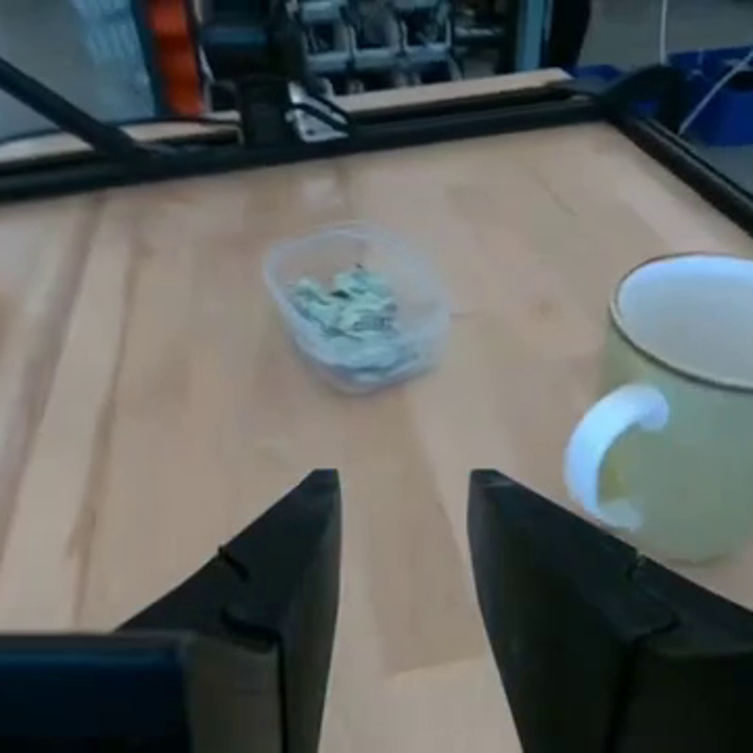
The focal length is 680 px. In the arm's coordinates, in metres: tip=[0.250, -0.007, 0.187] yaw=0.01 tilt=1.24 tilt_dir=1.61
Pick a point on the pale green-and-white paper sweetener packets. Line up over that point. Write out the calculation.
Pale green-and-white paper sweetener packets: at (352, 306)
Where the gripper would land: below the image
Gap right in the image ≈ -0.018 m
Gap up in the image ≈ 0.336 m
Image right, in the arm's axes = (cos(yaw), sin(yaw)) = (cos(0.01), sin(0.01)) = (1.000, 0.010)
Image up, in the arm's axes = (-sin(yaw), cos(yaw)) = (-0.010, 1.000)
Move = gap right × image right + gap up × image up = -0.018 × (1.000, 0.010) + 0.336 × (-0.010, 1.000) = (-0.021, 0.336) m
Goal = tip + move = (0.250, -0.007) + (-0.021, 0.336) = (0.229, 0.329) m
Length of the move = √((-0.021)² + 0.336²) = 0.337 m
Lined up to begin with (within 0.02 m)? 0.337 ≥ 0.02, so no
